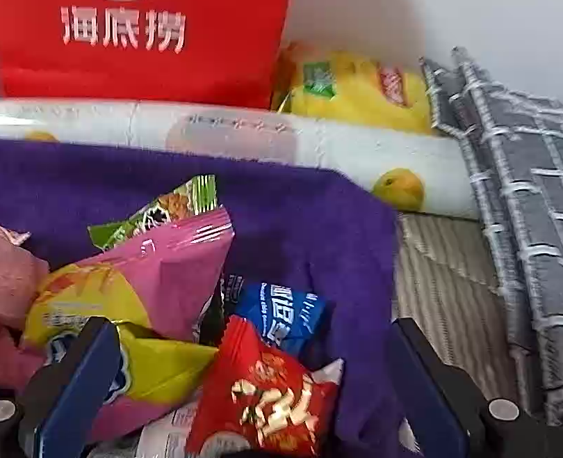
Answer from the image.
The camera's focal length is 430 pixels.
- the red packet at pixel [266, 397] z-depth: 0.152 m
- direct distance the red packet at pixel [266, 397]–the surface at [506, 48]: 0.426 m
- estimated 3D distance, the surface at [457, 436] to the surface at [546, 142]: 0.334 m
